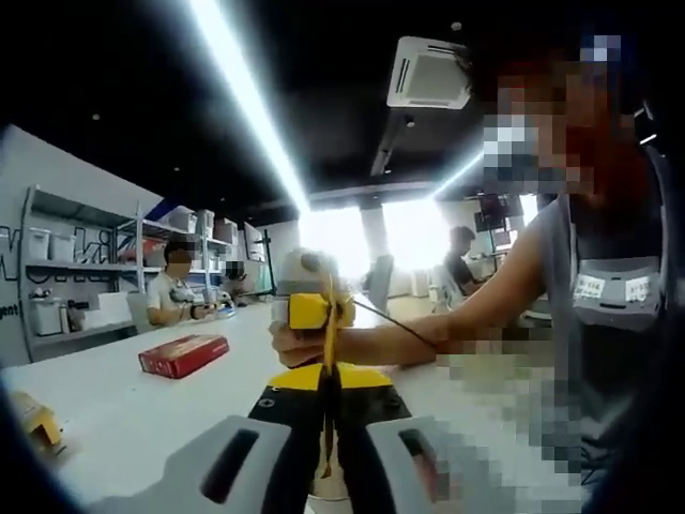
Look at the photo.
**Question:** How do point (299,284) and point (414,369) compare, which is closer to the camera?
**Answer:** point (299,284)

**Question:** From this vantage point, how far off is point (210,268)?
**Answer:** 331 cm

**Question:** Distance of point (174,255) from the lens?
**Answer:** 116 cm

